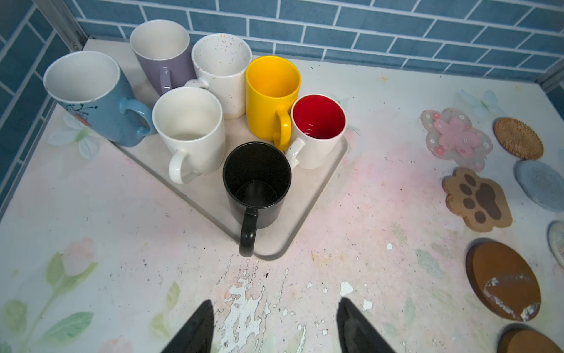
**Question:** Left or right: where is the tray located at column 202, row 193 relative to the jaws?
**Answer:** Left

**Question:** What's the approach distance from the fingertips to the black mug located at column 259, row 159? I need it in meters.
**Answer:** 0.198 meters

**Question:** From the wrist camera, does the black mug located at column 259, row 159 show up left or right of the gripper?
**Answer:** Left

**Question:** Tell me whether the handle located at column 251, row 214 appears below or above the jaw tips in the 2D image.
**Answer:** Above

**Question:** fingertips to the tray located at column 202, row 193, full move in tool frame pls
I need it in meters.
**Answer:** 0.117 meters to the left, then 0.062 meters down, then 0.218 meters forward

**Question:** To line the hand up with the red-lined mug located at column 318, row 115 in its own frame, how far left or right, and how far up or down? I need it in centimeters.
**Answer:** 7.1 centimeters to the right, then 4.0 centimeters up

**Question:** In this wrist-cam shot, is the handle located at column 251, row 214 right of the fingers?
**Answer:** No

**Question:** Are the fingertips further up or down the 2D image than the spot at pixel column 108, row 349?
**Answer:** Up

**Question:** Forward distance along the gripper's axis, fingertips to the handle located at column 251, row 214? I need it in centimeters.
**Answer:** 12.8 centimeters

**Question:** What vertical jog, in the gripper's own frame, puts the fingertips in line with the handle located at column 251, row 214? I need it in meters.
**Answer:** 0.040 meters down

